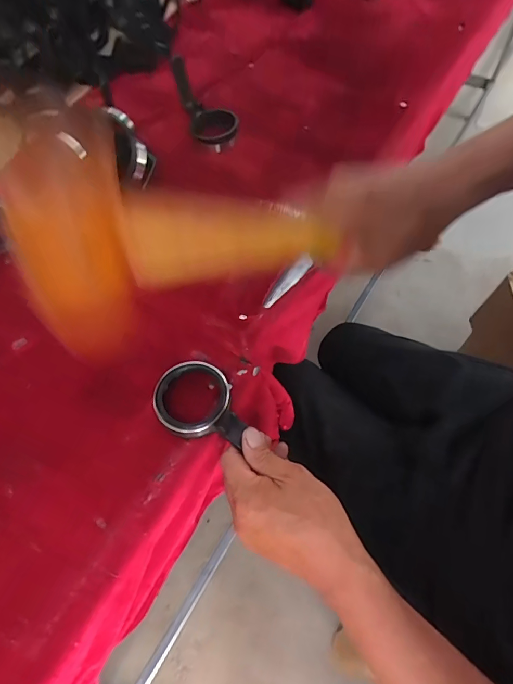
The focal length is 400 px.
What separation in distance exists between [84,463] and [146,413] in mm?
70

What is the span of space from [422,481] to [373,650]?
19.7cm

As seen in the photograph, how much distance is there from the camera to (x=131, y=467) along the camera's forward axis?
0.367 metres

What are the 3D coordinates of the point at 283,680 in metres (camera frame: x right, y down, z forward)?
(0.055, 0.692, 0.820)

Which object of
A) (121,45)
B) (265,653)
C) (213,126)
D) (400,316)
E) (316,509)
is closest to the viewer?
(316,509)

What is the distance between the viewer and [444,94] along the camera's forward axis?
855mm

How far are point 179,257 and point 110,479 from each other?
0.698ft

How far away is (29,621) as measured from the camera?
0.307 metres

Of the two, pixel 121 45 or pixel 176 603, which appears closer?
pixel 121 45

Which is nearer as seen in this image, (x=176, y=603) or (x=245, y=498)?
(x=245, y=498)

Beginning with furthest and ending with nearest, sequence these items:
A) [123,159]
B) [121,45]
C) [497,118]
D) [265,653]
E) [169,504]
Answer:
[497,118] > [265,653] > [121,45] > [123,159] > [169,504]

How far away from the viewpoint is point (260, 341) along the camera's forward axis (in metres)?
0.447

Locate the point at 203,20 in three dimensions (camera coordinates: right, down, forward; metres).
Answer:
(-0.105, -0.636, 0.795)

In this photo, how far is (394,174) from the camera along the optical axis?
0.991ft

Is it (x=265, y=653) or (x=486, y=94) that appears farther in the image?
(x=486, y=94)

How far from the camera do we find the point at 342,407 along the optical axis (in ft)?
1.992

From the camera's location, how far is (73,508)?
34.9 centimetres

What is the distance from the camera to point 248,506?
0.333m

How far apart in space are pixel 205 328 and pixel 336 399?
0.925ft

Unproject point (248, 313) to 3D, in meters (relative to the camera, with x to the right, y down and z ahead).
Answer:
(-0.009, -0.032, 0.443)

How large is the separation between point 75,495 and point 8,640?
10.6 centimetres

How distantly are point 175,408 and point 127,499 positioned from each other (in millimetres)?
94

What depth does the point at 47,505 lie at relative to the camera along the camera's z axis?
349 millimetres
